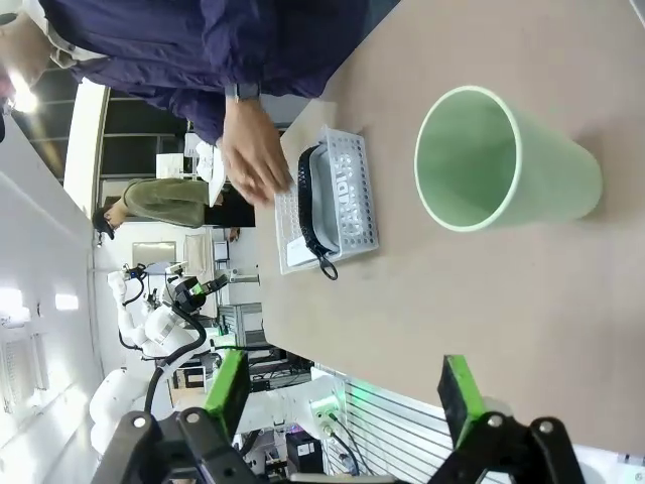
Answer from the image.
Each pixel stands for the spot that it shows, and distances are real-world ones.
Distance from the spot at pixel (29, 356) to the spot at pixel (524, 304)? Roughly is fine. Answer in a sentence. The spot at pixel (29, 356) lies at a distance from the spot at pixel (524, 304) of about 129 inches.
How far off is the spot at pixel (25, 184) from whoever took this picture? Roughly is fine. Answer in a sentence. In camera coordinates, the spot at pixel (25, 184) has a depth of 94 inches.
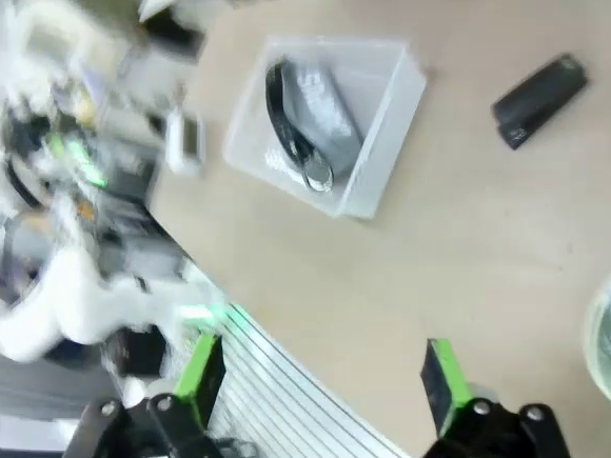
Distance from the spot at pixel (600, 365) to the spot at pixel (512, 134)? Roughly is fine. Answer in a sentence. The spot at pixel (600, 365) lies at a distance from the spot at pixel (512, 134) of about 10 inches.
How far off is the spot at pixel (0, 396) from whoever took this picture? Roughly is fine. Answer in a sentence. In camera coordinates, the spot at pixel (0, 396) has a depth of 69 inches.
